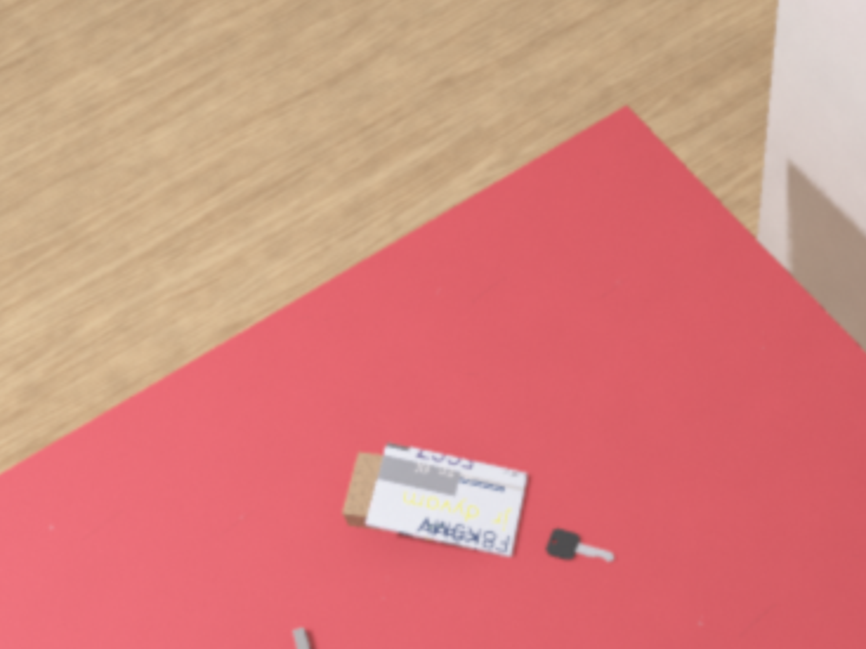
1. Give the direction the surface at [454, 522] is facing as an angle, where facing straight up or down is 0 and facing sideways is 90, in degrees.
13
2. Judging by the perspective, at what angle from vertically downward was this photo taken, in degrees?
33
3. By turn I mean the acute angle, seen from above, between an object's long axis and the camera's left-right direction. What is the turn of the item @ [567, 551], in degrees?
21
